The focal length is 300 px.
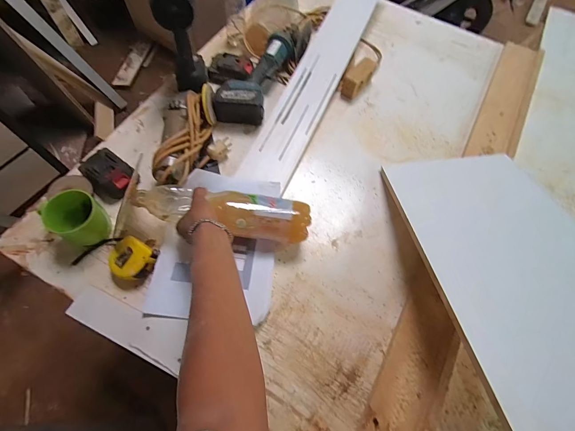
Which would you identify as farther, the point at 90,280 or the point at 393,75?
the point at 393,75

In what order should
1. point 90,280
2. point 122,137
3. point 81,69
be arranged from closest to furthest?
point 90,280, point 122,137, point 81,69

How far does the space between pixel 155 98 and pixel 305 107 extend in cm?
39.8

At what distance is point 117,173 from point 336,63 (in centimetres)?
62.4

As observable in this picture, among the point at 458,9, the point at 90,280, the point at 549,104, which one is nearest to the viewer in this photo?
the point at 90,280

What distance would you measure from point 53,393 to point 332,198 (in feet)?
5.33

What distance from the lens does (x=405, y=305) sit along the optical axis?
586 mm

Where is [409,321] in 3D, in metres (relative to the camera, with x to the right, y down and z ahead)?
(0.234, 0.202, 0.573)

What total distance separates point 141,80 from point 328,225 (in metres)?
2.04

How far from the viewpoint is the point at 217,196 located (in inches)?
21.82

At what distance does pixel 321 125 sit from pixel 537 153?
1.874 ft

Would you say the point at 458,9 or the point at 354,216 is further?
the point at 458,9

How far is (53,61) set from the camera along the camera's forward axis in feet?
5.00

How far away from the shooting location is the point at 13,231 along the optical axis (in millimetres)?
614

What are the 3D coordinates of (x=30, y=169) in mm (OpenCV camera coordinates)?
(-1204, -214, 1406)

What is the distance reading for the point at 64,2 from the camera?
2.04 m

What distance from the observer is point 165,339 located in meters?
0.52

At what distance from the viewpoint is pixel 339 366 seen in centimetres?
54.7

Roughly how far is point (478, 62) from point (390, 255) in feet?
2.39

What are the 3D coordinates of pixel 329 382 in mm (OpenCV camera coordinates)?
(76, 299, 536)

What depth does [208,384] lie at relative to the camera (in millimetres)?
298

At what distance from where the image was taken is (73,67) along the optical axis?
1.63 m

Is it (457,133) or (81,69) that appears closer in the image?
(457,133)
